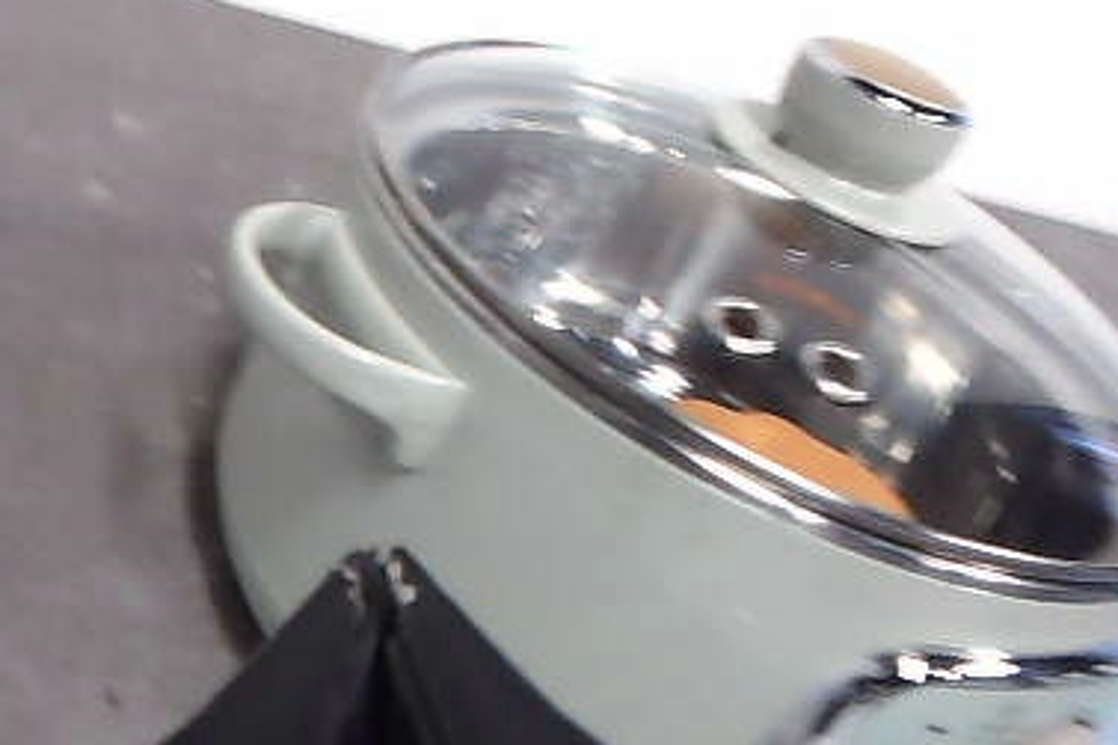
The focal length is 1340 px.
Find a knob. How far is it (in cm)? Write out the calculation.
Pixel: (867, 114)
Opposite edges: (789, 78), (945, 156)
Size in the image = √((945 - 789)² + (156 - 78)²) = 174 px
Physical size ≈ 4.1 cm
Distance = focal length × physical size / size in the image = 1340 × 4.1 / 174 = 31.6 cm
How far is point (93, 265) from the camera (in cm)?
50.3
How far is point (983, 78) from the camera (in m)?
0.965
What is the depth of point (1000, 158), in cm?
101.4
